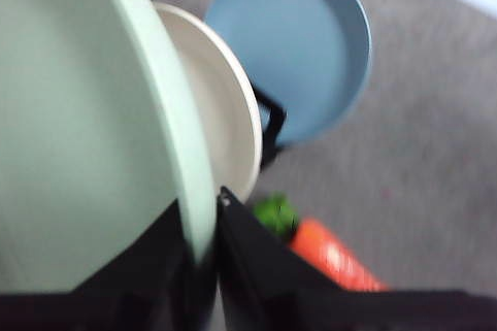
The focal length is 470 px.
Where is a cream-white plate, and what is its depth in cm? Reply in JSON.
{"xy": [220, 112], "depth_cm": 37.8}
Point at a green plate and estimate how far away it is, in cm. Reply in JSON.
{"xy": [45, 97], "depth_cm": 20.0}
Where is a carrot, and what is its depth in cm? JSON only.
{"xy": [333, 252], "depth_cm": 42.3}
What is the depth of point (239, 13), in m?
0.516
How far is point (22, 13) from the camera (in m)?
0.197
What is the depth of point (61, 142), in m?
0.199
